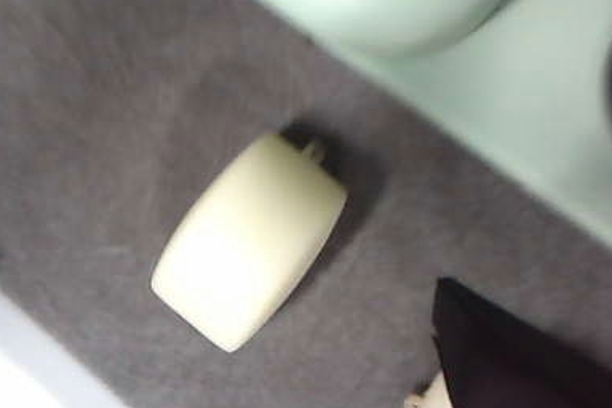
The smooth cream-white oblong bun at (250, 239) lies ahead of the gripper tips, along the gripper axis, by 0.073 m.
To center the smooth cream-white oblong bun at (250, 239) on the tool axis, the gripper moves 0.013 m right and 0.029 m down.
